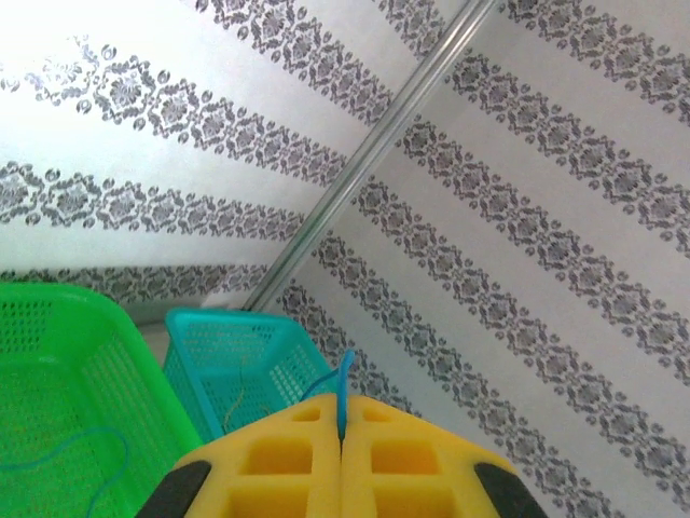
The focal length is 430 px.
Quick one: depth of point (396, 216)? A rough figure will do. Answer in a sentence.
Answer: The depth is 31 inches.
Estimate the camera's range to the green basket at (65, 410). A rough figure will do. Answer in a sentence.
Answer: It's about 19 inches away.
Depth estimate for the teal basket at (232, 367), please. A rough figure will do. Answer in a sentence.
Answer: Its depth is about 27 inches.
Point (541, 377) or point (50, 457): which one is farther away from the camera? Answer in a sentence.
Answer: My answer is point (541, 377).
If you measured from the camera, would point (323, 308) or point (371, 94) be closer? Tell me briefly.
Answer: Point (371, 94).
